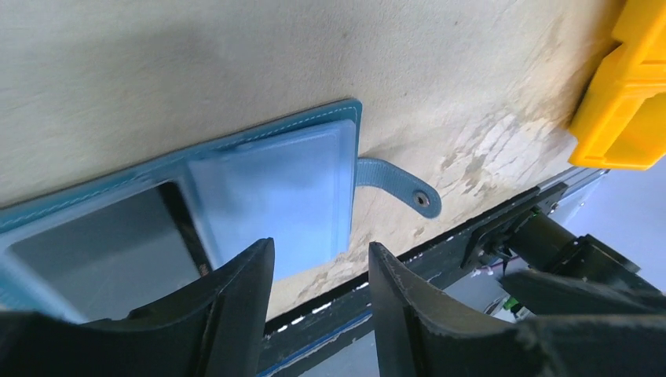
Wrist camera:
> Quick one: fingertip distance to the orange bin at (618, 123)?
305 mm.
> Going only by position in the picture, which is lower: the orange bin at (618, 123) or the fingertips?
The fingertips.
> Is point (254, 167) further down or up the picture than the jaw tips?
Up.
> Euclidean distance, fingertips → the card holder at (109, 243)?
82 mm.
